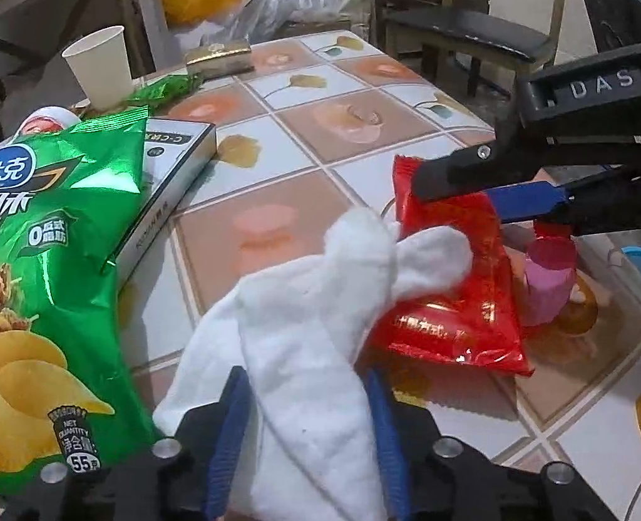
1. I'm trying to figure out how much farther back the paper cup seen at x=101, y=66 is than the flat box seen at x=176, y=166. Any idea? No need to be exact.
around 0.11 metres
2. How far does the camera sit from the spot at x=454, y=121? No need to be exact.
around 0.28 metres
3. Estimate the extra distance from the camera to the table seen at x=351, y=135 compared with the spot at x=408, y=386. No need to be exact.
around 0.13 metres
4. Which is at less depth: the small green wrapper seen at x=163, y=88 or the white cloth seen at x=307, y=361?
the white cloth
5. From this vantage point, how far off is the big green chip bag seen at x=19, y=285? No need to be exact.
around 0.11 metres
6. Tell me how far into the scene the spot at x=166, y=474 sits, measured from the camera. No need to be exact.
around 0.07 metres
7. how much further is the spot at x=565, y=28 than the red wrapper seen at x=457, y=292 from the cam
No need to be exact.
around 0.85 metres
8. Answer this for the image: the pink wrapper seen at x=551, y=279 closer to the camera than the spot at x=168, y=496? Write 1 for yes and 0 for no.
0
